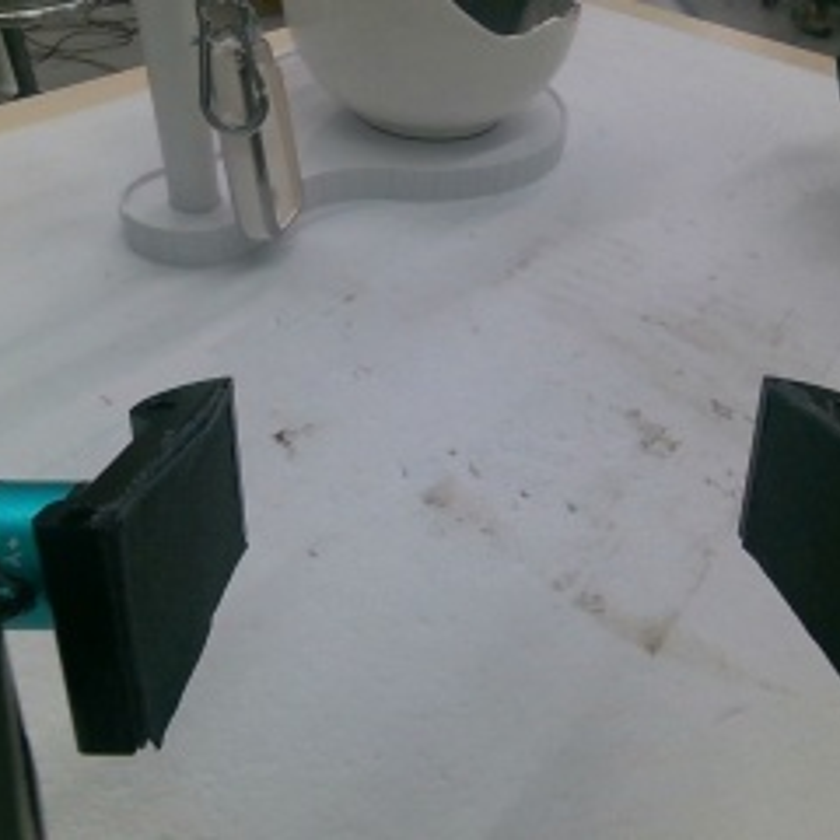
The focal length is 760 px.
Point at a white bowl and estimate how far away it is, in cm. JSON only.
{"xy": [404, 57], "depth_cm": 30.9}
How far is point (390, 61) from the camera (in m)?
0.31
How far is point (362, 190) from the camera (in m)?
0.34
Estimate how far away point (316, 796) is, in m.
0.16
